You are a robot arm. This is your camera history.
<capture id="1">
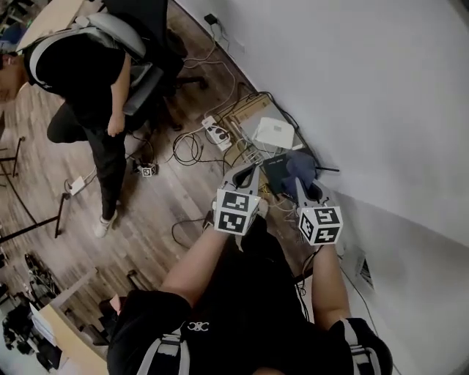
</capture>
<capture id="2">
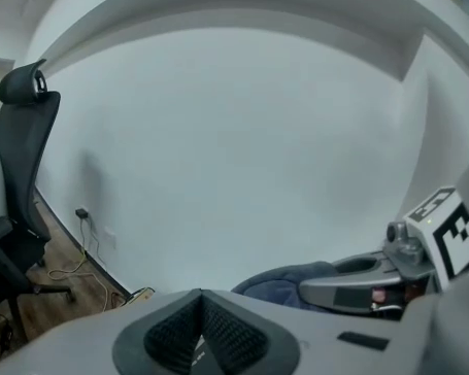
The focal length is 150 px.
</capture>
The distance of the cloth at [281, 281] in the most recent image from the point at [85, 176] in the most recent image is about 100.3 centimeters.
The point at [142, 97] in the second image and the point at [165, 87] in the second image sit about 10.8 centimeters from each other.
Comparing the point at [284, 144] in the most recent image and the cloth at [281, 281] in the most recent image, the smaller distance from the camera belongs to the cloth at [281, 281] in the most recent image.
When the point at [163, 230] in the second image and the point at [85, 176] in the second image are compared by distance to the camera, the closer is the point at [163, 230] in the second image.
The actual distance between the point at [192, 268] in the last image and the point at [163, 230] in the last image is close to 18.1 centimeters.
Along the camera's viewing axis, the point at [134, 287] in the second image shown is 60.1 centimeters out.
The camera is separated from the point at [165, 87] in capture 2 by 46.6 centimeters.
